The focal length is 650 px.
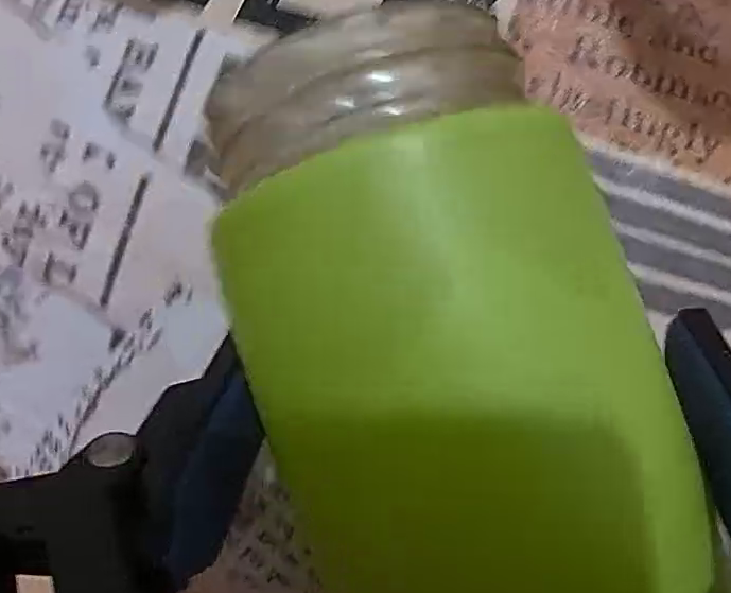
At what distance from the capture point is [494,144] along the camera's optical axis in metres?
0.078

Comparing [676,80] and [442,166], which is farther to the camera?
[676,80]

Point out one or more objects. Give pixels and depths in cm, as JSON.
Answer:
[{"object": "lime green cup", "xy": [475, 383], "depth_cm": 7.7}]

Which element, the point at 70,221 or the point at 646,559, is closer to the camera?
the point at 646,559

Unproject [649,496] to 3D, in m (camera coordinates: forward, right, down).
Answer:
(0.079, 0.036, 0.028)

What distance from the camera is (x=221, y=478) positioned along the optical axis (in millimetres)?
93

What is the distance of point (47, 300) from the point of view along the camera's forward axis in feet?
0.474

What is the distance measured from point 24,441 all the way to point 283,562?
0.068m

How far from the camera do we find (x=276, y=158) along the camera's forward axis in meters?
0.085

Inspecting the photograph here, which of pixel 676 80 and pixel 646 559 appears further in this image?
pixel 676 80

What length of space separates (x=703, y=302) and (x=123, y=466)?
0.116 m

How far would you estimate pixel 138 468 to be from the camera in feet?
0.277

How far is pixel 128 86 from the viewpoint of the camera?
144mm

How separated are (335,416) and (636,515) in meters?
0.041

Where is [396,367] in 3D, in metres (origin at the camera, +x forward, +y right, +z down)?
(0.079, 0.004, 0.009)

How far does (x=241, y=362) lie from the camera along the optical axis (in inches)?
4.11

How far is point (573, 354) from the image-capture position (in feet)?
0.257
